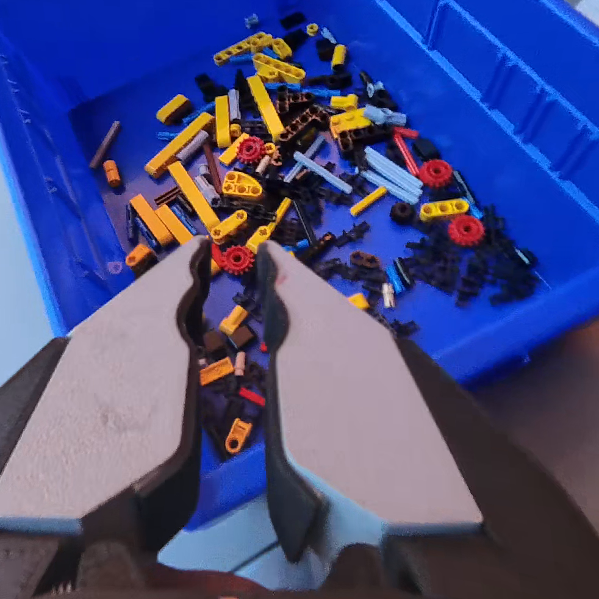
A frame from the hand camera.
Input: Measure the straight-line distance from pixel (408, 182) to pixel (251, 216).
A) 18.7 centimetres
B) 8.8 centimetres
Output: B)
Input: What's farther from the viewpoint: pixel (94, 108) or pixel (505, 143)?
A) pixel (505, 143)
B) pixel (94, 108)
Output: B)
Input: Which lies at a shorter distance from the camera: pixel (80, 243) or pixel (251, 216)?
A) pixel (251, 216)
B) pixel (80, 243)
Output: B)
Input: Depth estimate for pixel (140, 40), please.
A) 85.8 centimetres
B) 51.2 centimetres
C) 18.2 centimetres
D) 30.5 centimetres
Output: D)
